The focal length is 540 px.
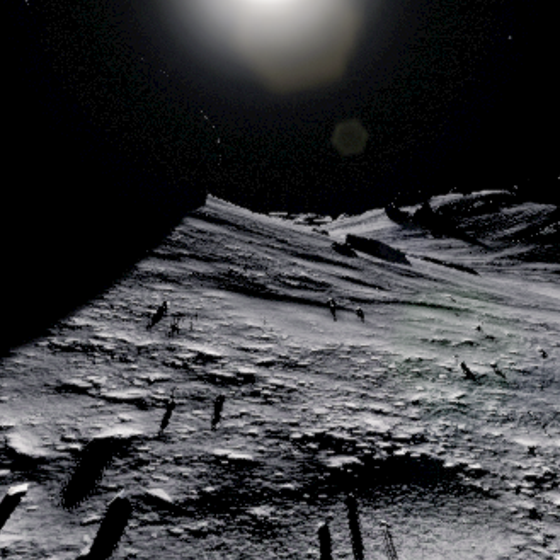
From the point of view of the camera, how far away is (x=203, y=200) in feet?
34.9

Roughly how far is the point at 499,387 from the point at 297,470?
1628 millimetres

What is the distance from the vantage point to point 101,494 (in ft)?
5.28

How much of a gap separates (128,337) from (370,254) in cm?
760

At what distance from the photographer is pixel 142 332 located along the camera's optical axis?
323 centimetres

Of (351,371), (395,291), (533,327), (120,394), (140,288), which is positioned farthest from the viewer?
(395,291)

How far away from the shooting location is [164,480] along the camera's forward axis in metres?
1.70

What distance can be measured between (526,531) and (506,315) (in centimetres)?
464

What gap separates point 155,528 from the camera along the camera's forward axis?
4.86ft

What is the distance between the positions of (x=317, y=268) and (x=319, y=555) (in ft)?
17.9

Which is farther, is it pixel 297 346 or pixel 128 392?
pixel 297 346

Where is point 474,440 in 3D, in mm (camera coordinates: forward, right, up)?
(2204, 780, -629)

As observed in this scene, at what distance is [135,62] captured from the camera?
8.75 meters

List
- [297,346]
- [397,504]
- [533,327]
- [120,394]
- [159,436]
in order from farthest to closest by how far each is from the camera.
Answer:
[533,327] > [297,346] > [120,394] > [159,436] > [397,504]

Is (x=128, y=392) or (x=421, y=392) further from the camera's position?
(x=421, y=392)

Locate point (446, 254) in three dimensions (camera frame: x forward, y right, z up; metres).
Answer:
(41.92, 13.26, 1.95)

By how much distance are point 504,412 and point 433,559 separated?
1325 mm

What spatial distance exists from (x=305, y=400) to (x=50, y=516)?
115 centimetres

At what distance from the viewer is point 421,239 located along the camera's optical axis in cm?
5092

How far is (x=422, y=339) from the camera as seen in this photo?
3.94m

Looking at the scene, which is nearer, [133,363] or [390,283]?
[133,363]

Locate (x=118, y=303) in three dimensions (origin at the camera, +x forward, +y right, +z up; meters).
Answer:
(3.87, -1.02, -0.12)

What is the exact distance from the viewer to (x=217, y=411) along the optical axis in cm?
224
